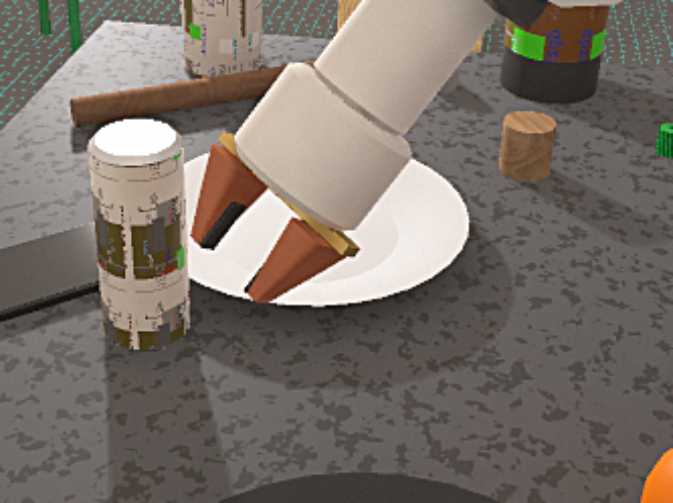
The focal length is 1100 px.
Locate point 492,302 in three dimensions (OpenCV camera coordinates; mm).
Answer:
(101, 32, 725)

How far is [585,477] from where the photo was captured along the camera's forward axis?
59.5 cm

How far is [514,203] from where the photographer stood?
833 millimetres

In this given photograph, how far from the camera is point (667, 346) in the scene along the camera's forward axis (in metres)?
0.692

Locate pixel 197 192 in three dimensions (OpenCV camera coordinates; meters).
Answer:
(-0.102, -0.043, 0.806)

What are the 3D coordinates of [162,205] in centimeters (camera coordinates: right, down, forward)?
(-9.7, -2.6, 61.5)

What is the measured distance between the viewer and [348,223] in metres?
0.504

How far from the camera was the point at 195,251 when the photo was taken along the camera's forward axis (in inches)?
29.22

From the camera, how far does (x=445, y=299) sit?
2.378 feet

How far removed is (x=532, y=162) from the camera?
2.792 feet

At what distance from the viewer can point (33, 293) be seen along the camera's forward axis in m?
0.701

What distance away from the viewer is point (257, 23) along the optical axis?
993 millimetres
